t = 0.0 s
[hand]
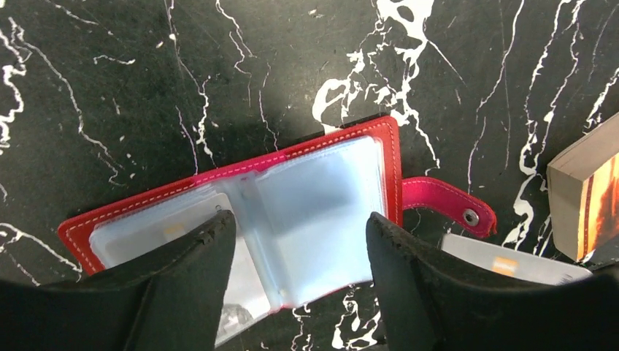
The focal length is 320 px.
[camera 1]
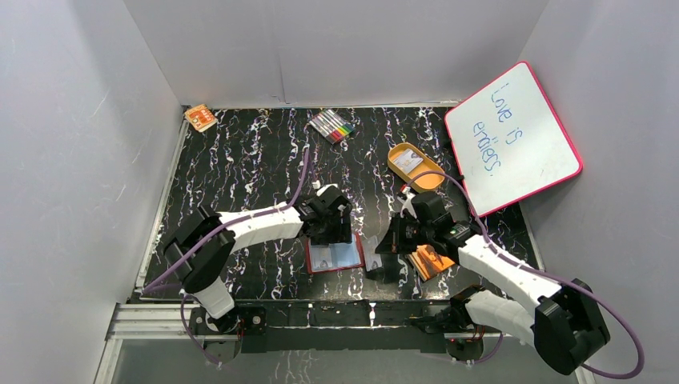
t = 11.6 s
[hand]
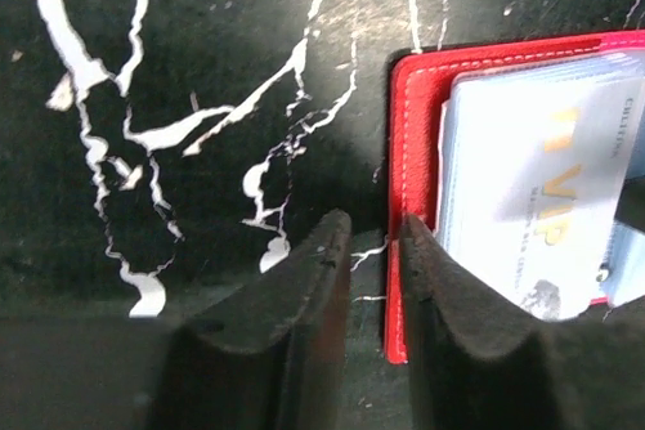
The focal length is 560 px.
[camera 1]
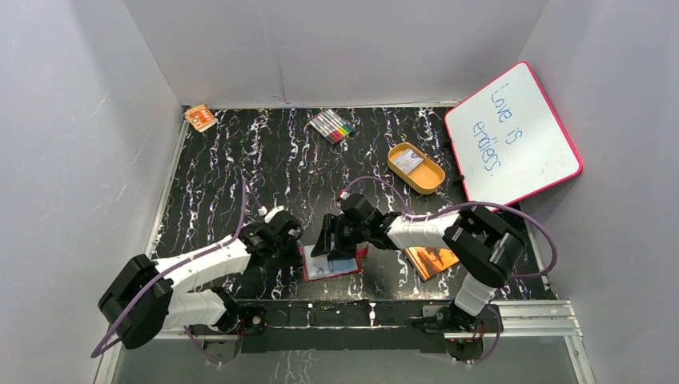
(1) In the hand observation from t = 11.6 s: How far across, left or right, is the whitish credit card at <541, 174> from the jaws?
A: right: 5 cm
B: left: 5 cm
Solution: A: right: 5 cm
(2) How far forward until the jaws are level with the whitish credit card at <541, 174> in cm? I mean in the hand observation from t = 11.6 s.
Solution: 1 cm
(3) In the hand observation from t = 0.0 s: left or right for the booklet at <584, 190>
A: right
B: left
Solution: A: right
